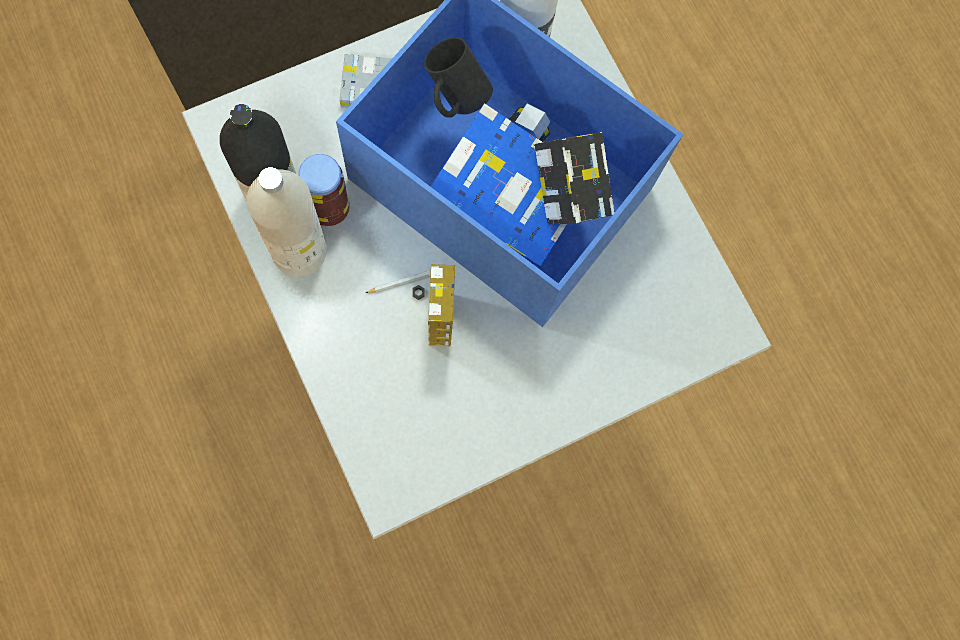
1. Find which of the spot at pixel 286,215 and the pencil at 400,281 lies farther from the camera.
pencil at 400,281
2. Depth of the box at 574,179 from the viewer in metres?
1.46
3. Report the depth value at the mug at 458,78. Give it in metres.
1.50
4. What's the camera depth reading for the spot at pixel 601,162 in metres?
1.48
